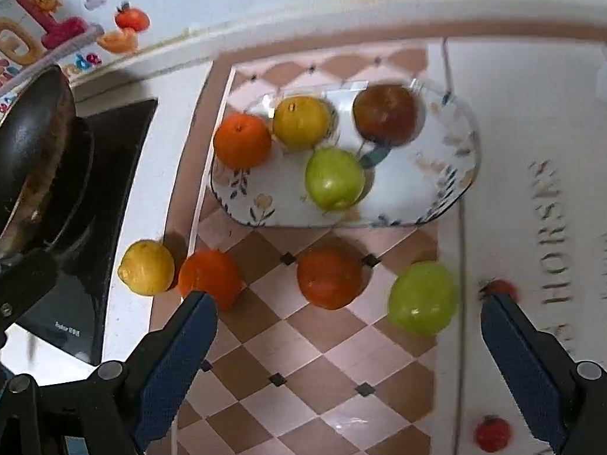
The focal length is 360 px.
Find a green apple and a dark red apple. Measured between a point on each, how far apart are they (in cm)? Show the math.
Green apple: at (333, 179), depth ≈ 31.3 cm
Dark red apple: at (385, 114), depth ≈ 32.1 cm
Gap across the image ≈ 7.5 cm
Depth gap = 32.1 - 31.3 = 0.8 cm
Straight-line distance = √(gap across the image² + depth gap²) = √(7.5² + 0.8²) = 7.5 cm
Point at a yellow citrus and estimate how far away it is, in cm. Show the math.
Position in the image: (301, 121)
Opposite edges: (273, 123), (329, 123)
Span in pixels = 329 - 273 = 56 px
Actual span ≈ 5.7 cm
Depth = focal length · actual span / span in pixels = 360 · 5.7 / 56 = 36.6 cm
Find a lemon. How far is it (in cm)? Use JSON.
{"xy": [146, 268], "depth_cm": 33.0}
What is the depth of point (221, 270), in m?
0.322
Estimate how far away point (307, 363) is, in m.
0.309
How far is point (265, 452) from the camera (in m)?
0.281
